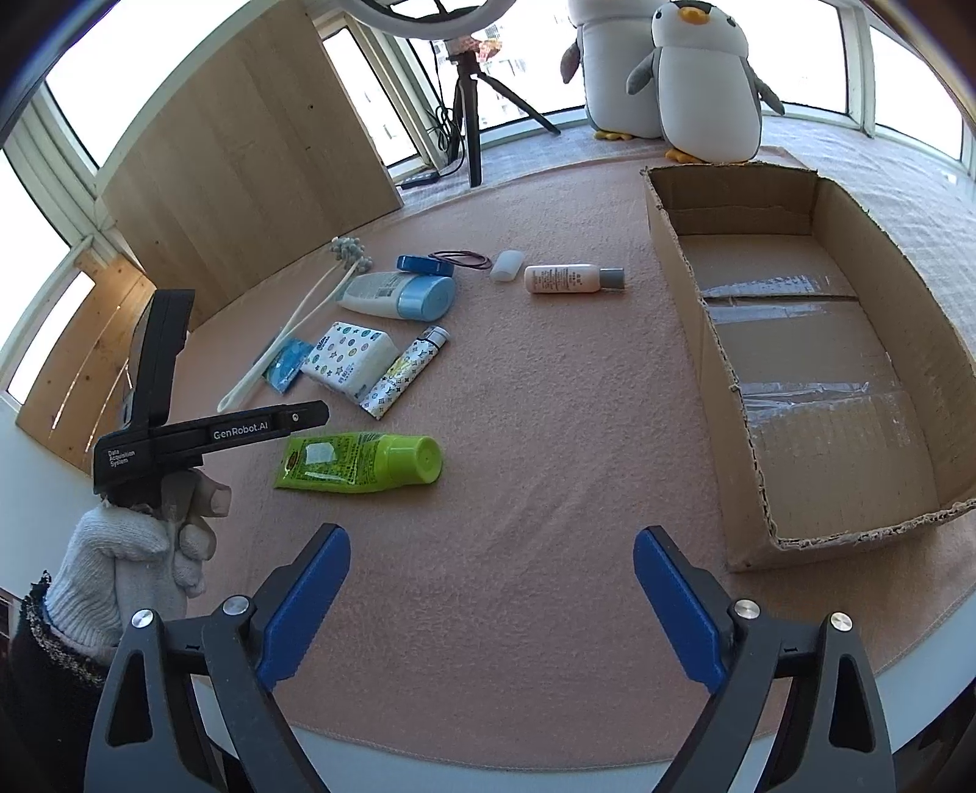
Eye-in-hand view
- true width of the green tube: 3.8 cm
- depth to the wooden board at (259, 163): 37.8 cm
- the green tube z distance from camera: 22.4 cm
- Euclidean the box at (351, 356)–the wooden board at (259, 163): 42.5 cm
